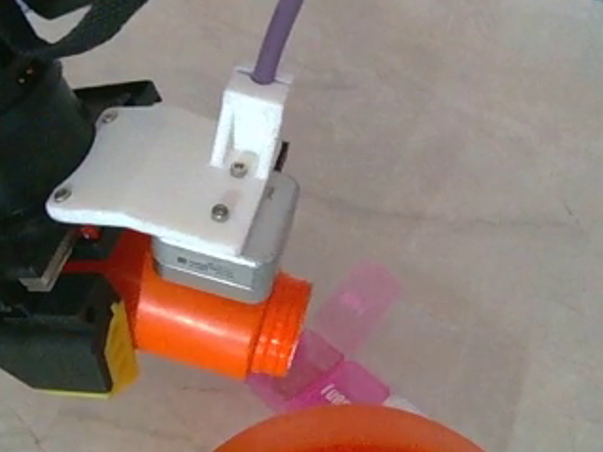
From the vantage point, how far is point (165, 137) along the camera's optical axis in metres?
0.255

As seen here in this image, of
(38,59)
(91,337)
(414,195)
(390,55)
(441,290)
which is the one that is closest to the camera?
(38,59)

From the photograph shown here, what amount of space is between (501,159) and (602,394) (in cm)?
18.1

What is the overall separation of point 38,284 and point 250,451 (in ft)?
0.599

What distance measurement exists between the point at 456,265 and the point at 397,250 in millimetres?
33

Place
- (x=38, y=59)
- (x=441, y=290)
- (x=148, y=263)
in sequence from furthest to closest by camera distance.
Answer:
(x=441, y=290)
(x=148, y=263)
(x=38, y=59)

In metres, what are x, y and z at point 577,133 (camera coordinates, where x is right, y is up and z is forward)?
(0.180, 0.060, 0.486)

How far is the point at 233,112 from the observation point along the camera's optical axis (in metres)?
0.239

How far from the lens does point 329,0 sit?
65.9 cm

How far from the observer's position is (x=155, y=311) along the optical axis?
0.280m

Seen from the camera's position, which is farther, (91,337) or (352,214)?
(352,214)

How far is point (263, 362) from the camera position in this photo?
0.945 ft

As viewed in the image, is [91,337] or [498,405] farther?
[498,405]

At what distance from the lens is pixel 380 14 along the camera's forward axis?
633 millimetres

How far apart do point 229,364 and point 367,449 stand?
0.731ft

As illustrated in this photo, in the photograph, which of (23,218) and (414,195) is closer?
(23,218)

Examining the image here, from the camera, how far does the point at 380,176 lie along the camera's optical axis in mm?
465

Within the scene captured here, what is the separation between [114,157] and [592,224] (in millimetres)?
284

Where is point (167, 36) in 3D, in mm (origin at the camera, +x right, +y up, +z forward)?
(-114, 160, 629)

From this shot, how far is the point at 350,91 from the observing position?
543 millimetres

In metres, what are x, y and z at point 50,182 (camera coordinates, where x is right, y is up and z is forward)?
(-0.084, 0.014, 0.246)

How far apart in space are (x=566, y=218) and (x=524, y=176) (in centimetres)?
4.3

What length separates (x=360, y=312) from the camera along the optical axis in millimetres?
380
